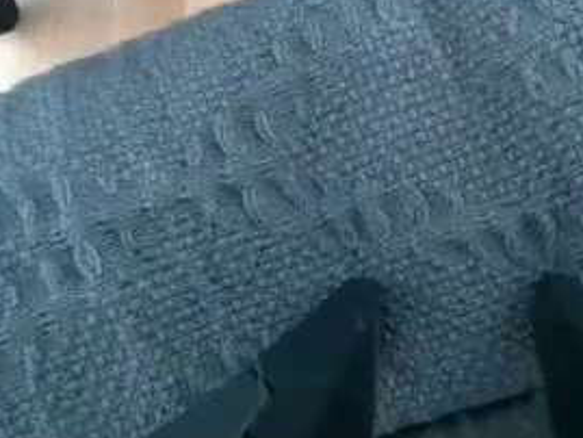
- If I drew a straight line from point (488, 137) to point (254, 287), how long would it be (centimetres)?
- 4.4 centimeters
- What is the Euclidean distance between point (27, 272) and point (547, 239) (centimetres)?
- 8.4 centimeters
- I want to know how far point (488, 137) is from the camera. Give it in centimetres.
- 10.7 centimeters
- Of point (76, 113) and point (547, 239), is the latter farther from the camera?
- no
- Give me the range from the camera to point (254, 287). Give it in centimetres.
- 11.5 centimeters
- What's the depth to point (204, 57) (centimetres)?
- 12.3 centimeters
